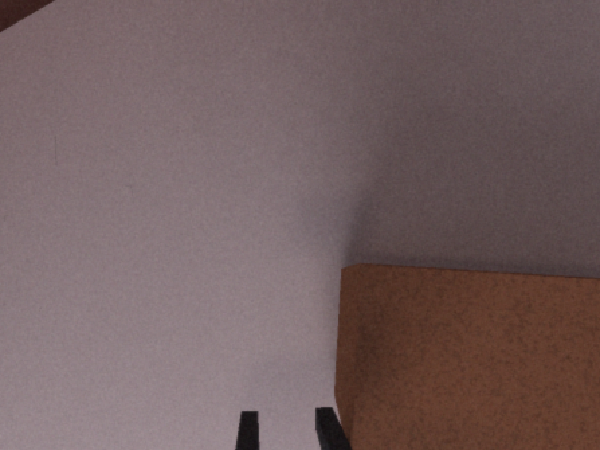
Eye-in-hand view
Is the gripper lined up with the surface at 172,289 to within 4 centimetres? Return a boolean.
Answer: false
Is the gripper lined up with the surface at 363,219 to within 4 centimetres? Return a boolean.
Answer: false
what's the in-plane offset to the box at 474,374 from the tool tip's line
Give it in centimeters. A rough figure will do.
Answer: 7 centimetres to the right / 3 centimetres up
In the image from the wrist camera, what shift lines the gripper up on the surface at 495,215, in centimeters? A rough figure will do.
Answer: 14 centimetres to the right / 9 centimetres up
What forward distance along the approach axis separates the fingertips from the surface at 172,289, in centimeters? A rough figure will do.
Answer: 9 centimetres
